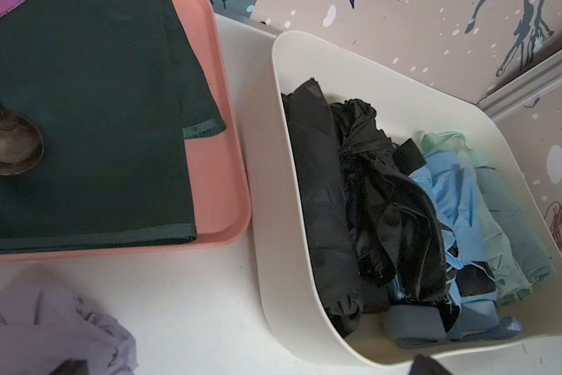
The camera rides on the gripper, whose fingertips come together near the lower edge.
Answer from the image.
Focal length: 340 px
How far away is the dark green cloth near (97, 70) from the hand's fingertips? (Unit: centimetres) Approximately 23.8 centimetres
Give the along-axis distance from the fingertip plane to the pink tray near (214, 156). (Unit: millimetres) Approximately 202 millimetres
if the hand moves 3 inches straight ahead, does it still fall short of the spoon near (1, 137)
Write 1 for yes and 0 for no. 1
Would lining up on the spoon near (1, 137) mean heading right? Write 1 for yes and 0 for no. 0
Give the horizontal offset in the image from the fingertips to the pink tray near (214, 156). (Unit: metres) 0.030 metres to the left
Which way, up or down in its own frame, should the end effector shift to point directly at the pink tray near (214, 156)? Down
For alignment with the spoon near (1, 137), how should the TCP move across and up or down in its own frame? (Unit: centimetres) 14.6 centimetres to the left; 2.1 centimetres up
